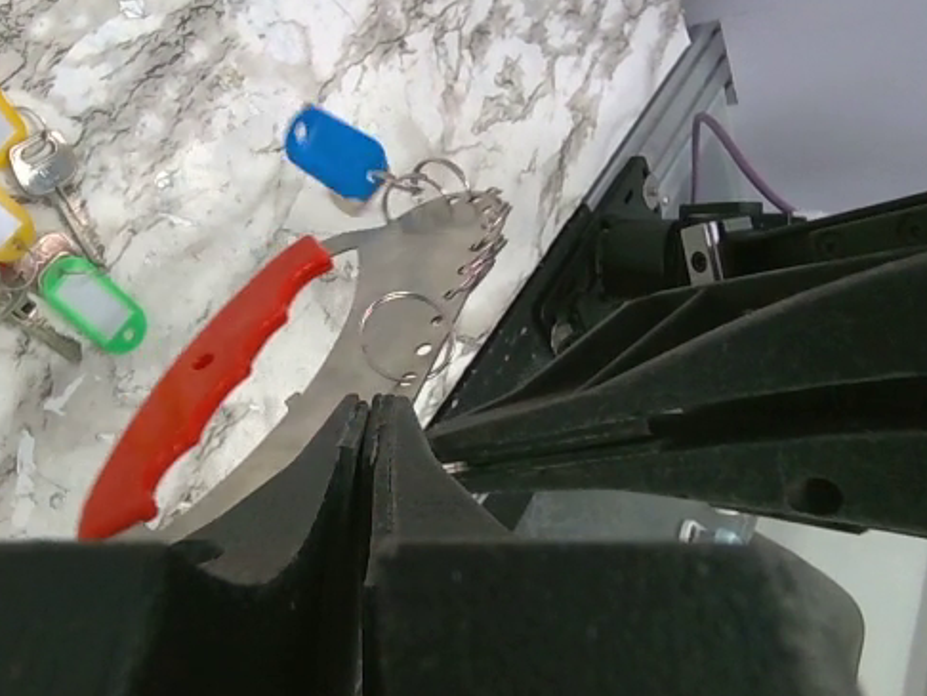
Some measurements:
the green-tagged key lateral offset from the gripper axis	Left by 121 mm.
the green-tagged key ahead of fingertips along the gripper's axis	111 mm.
